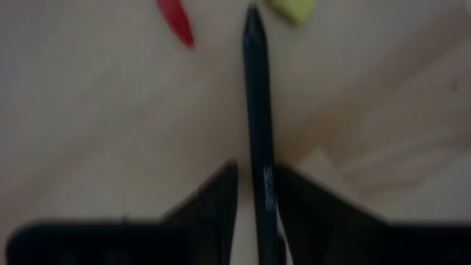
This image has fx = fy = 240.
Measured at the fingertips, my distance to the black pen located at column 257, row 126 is 0.03 m.
